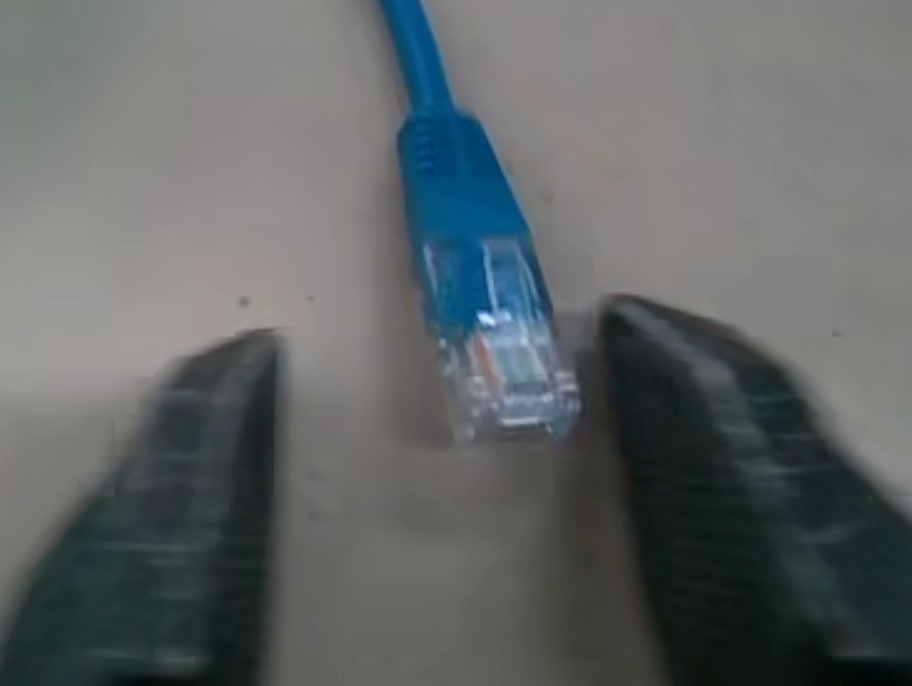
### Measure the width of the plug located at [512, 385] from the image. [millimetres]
12 mm

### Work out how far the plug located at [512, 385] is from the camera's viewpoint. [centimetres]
9.3 cm

